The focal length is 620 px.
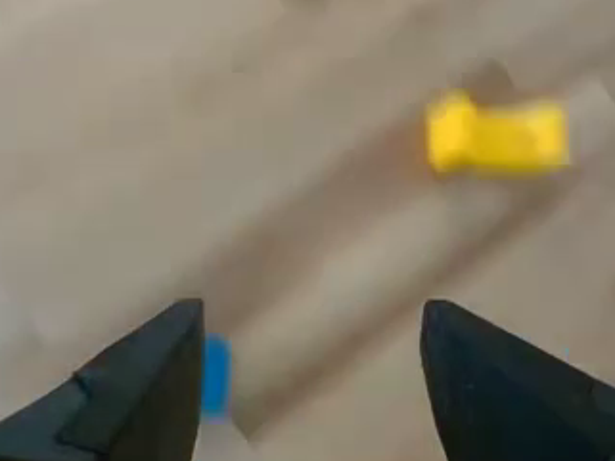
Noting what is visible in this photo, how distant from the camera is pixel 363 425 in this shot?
0.989 feet

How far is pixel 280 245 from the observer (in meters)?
0.303

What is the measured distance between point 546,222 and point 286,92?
0.159 m

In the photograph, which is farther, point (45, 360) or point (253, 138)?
point (253, 138)

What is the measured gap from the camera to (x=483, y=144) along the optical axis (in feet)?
1.051

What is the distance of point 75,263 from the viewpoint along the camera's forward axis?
275mm

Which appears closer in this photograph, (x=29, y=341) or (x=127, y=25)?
(x=29, y=341)

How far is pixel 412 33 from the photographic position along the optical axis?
342 millimetres

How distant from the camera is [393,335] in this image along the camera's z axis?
313 mm

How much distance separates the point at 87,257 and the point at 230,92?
0.107 meters

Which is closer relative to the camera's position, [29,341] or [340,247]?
[29,341]

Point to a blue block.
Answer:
(215, 375)

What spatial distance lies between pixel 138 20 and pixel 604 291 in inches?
11.25

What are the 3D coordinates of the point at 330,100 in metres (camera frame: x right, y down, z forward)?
(0.011, -0.067, 0.322)

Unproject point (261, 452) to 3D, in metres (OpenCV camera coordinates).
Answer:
(-0.022, 0.102, 0.286)

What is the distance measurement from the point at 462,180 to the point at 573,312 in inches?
3.67

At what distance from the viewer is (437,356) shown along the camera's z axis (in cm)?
10.1

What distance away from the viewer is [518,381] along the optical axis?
7.8 centimetres
